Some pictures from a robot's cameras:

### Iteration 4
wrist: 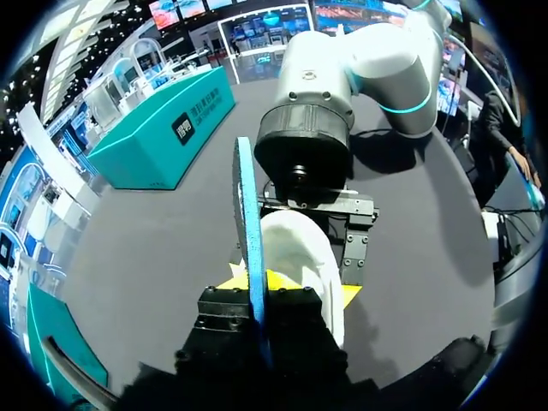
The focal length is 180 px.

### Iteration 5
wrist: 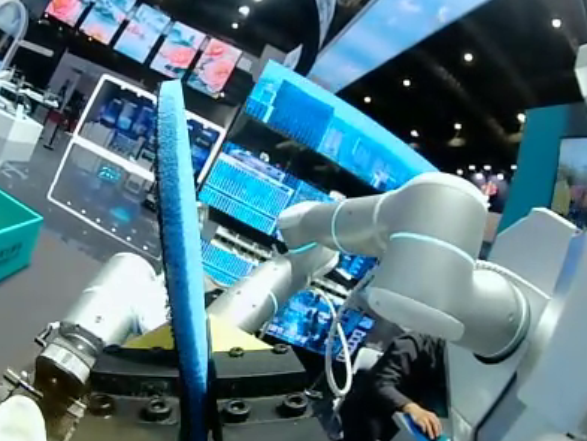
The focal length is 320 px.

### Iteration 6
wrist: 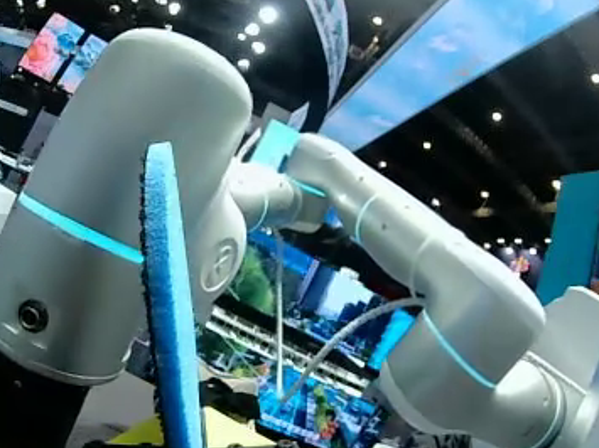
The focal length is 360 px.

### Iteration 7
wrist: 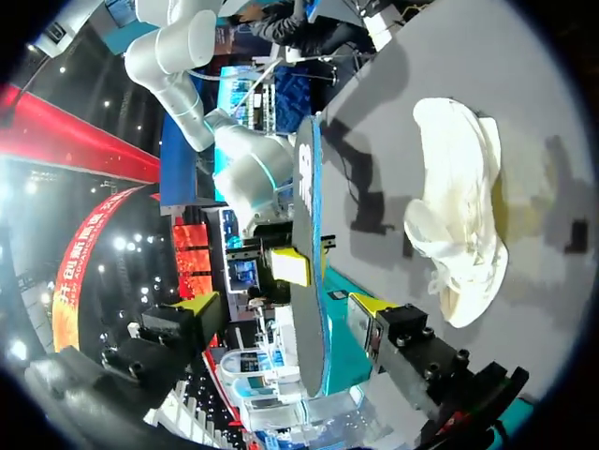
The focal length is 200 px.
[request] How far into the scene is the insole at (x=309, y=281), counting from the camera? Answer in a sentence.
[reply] Relative to the camera, the insole at (x=309, y=281) sits at a depth of 0.140 m.
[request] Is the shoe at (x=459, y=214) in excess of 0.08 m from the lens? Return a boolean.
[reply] true
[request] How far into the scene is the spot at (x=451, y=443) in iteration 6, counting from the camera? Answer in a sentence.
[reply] The spot at (x=451, y=443) in iteration 6 sits 1.142 m from the camera.
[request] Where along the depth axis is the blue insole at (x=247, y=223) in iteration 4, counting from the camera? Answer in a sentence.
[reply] From where the picture was taken, the blue insole at (x=247, y=223) in iteration 4 is about 0.083 m away.
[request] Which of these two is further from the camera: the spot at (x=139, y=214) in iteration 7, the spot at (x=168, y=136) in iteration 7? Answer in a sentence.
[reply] Out of the spot at (x=139, y=214) in iteration 7 and the spot at (x=168, y=136) in iteration 7, the one further from the camera is the spot at (x=139, y=214) in iteration 7.
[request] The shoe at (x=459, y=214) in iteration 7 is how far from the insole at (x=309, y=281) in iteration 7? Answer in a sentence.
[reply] The estimated distance from the shoe at (x=459, y=214) in iteration 7 to the insole at (x=309, y=281) in iteration 7 is 0.223 m.
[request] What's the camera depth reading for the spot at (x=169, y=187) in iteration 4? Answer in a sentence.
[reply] Along the camera's viewing axis, the spot at (x=169, y=187) in iteration 4 is 0.318 m out.
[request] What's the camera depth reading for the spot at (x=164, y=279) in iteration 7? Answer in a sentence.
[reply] Seen from the camera, the spot at (x=164, y=279) in iteration 7 lies at a depth of 5.790 m.
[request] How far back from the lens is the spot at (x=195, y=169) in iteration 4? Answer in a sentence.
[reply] The distance from the camera to the spot at (x=195, y=169) in iteration 4 is 0.346 m.
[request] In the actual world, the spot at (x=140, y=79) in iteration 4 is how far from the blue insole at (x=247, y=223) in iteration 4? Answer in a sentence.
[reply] The straight-line distance between the spot at (x=140, y=79) in iteration 4 and the blue insole at (x=247, y=223) in iteration 4 is 5.894 m.
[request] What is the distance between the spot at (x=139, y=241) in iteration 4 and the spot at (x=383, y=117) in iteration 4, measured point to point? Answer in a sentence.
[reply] The real-world distance between the spot at (x=139, y=241) in iteration 4 and the spot at (x=383, y=117) in iteration 4 is approximately 0.594 m.
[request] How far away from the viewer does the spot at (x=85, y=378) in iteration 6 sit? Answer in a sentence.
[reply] The distance from the camera to the spot at (x=85, y=378) in iteration 6 comes out to 0.140 m.
